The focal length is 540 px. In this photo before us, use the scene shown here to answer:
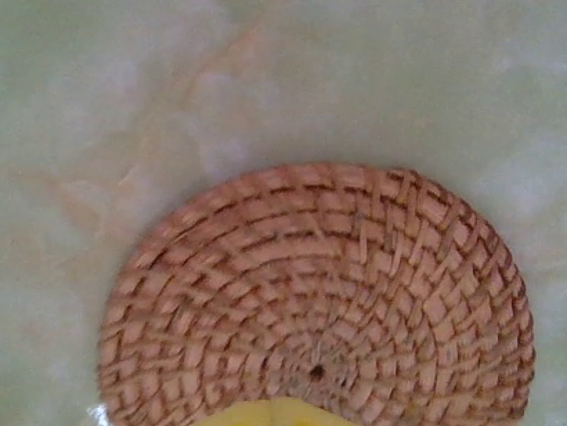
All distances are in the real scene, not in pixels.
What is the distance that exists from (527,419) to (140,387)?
4.00 inches

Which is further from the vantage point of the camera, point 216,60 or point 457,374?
point 457,374

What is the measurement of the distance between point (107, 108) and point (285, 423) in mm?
76

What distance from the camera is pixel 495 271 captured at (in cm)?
12.8

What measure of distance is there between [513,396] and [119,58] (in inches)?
4.92

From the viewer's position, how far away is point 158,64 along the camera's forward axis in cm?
11.4

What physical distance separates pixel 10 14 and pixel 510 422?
0.153m

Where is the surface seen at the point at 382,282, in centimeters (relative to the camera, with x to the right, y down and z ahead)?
(2.3, 1.6, 12.8)

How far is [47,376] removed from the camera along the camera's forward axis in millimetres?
134

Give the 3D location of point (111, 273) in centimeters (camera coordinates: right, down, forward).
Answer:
(-4.1, 1.4, 12.7)

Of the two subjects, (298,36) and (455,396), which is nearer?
(298,36)

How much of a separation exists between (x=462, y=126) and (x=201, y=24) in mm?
61

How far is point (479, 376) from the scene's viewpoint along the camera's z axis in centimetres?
13.5

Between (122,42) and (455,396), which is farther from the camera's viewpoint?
(455,396)

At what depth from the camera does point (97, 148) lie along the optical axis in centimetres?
11.8

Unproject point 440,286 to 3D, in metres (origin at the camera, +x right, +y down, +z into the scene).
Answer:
(0.037, 0.017, 0.128)

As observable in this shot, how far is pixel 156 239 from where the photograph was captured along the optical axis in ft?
0.402

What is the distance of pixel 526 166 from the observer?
124 mm

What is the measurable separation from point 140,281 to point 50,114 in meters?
0.043

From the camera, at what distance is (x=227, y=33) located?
113mm

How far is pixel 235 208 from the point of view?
0.397 feet
